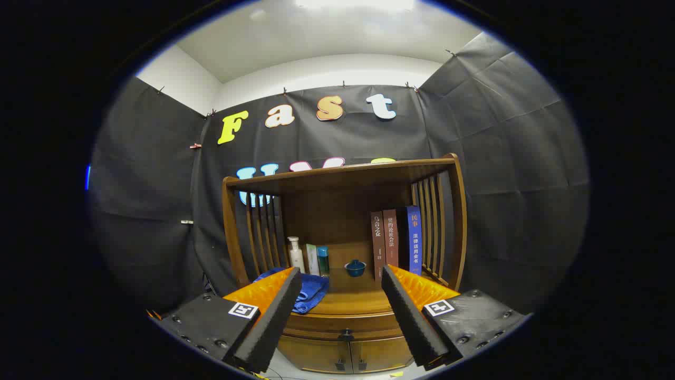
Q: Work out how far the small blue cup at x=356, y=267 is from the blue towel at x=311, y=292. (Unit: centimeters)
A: 21.3 cm
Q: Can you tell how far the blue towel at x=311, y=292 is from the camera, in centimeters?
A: 36.3 cm
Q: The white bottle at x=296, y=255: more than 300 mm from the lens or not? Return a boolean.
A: True
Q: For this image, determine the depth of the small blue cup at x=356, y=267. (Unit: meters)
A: 0.536 m
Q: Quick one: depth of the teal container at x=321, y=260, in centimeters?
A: 55.1 cm
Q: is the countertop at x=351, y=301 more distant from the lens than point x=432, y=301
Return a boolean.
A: True
